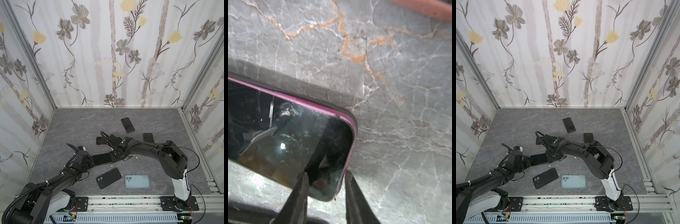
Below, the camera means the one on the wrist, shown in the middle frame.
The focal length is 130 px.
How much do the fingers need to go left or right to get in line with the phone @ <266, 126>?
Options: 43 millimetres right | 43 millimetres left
43 millimetres left
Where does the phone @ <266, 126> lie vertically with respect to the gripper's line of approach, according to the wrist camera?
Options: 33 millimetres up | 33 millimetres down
33 millimetres up
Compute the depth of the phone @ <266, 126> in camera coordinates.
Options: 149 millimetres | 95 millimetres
95 millimetres
